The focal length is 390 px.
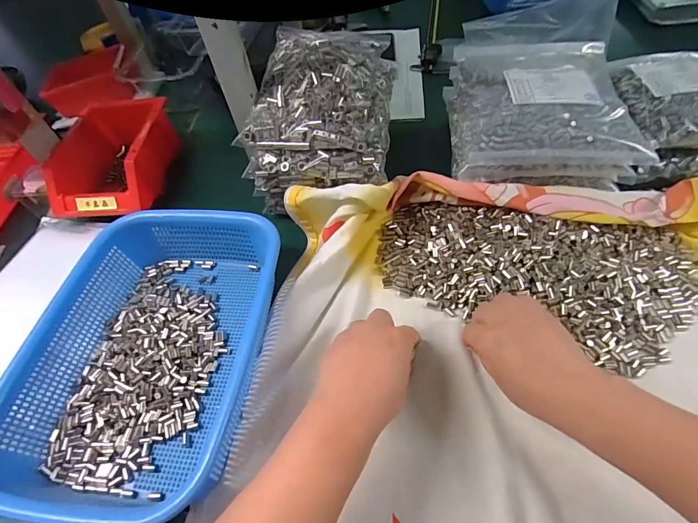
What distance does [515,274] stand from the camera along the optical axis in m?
0.403

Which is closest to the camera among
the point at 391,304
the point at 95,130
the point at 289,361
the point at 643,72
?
the point at 289,361

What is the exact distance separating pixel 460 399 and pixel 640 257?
0.848ft

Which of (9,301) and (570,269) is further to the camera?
(9,301)

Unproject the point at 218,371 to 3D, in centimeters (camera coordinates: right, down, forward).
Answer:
(-13.0, 11.0, 38.8)

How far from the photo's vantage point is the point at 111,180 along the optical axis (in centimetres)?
58.2

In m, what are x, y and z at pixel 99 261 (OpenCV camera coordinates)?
(-0.266, 0.000, 0.414)

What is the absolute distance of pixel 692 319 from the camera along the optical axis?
1.265 ft

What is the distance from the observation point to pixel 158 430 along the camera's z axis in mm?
353

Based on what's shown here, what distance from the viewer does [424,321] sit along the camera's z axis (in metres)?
0.407

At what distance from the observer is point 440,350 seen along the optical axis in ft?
1.267

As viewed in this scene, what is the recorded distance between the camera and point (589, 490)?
0.309m

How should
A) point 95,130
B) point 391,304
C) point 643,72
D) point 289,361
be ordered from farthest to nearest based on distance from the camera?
point 95,130, point 643,72, point 391,304, point 289,361

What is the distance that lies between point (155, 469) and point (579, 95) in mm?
574

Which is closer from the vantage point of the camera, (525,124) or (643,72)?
(525,124)

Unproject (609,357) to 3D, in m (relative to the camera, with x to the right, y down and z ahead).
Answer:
(0.246, 0.090, 0.366)

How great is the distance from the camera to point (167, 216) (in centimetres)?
41.7

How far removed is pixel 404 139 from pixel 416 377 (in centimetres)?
39.5

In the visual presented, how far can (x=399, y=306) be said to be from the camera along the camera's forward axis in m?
0.420

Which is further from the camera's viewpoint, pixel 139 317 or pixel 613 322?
pixel 139 317

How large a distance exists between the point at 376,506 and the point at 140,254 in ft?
1.208

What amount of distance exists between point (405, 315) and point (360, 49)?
33.8cm

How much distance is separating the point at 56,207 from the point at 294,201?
330mm
